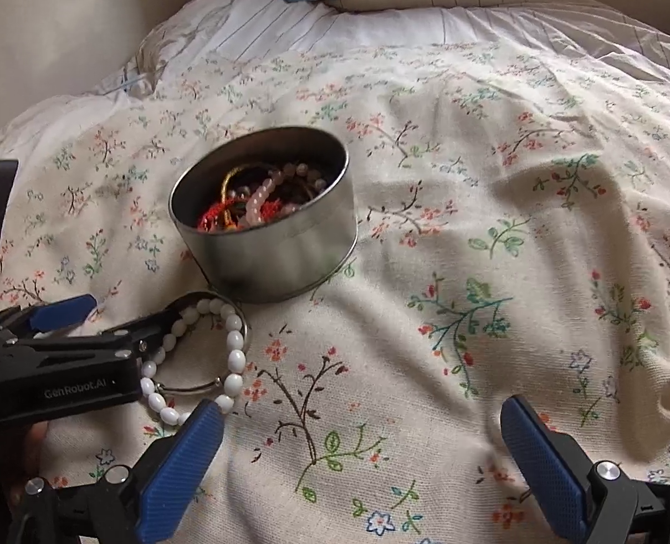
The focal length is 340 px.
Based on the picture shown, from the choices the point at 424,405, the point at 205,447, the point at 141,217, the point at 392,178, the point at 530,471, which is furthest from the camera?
the point at 141,217

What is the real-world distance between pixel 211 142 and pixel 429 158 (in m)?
0.19

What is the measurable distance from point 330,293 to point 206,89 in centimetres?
49.9

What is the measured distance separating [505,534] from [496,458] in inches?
1.14

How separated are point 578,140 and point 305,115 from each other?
221 millimetres

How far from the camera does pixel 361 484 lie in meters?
0.10

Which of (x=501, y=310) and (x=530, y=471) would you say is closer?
(x=530, y=471)

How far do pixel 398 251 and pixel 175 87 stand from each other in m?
0.53

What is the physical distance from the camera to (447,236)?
16.4cm

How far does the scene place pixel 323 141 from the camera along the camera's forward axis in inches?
7.40

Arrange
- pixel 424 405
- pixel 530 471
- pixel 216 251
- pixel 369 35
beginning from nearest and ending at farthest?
pixel 530 471 < pixel 424 405 < pixel 216 251 < pixel 369 35

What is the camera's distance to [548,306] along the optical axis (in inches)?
4.84

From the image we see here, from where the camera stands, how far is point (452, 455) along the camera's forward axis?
0.326 feet

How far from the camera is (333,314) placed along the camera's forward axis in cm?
15.2

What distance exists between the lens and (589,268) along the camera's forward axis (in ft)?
0.40

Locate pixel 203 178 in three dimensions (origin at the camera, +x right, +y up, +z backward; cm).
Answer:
(-7.9, 5.8, -19.1)

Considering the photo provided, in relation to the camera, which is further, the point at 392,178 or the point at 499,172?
the point at 392,178

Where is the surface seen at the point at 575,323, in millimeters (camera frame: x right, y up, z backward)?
(98, -19, -113)

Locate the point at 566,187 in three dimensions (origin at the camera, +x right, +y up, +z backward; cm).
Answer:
(11.9, 4.8, -14.6)

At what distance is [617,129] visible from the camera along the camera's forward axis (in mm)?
161

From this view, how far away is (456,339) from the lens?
13.1cm

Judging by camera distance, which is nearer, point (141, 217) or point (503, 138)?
point (503, 138)

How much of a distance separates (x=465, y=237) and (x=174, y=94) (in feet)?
1.73
